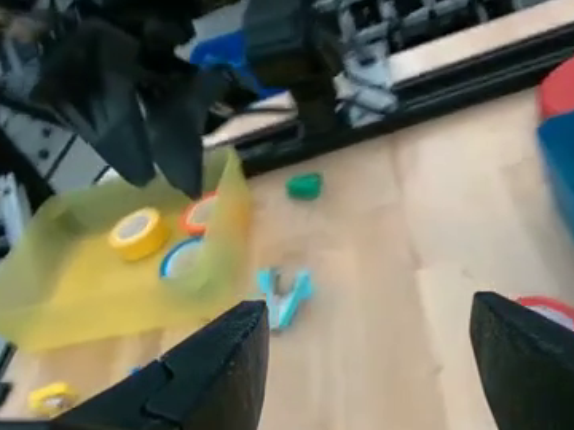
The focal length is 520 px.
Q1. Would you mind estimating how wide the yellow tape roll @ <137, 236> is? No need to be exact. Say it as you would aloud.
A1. six centimetres

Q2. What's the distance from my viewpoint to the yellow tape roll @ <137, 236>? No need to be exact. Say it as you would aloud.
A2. fifty-six centimetres

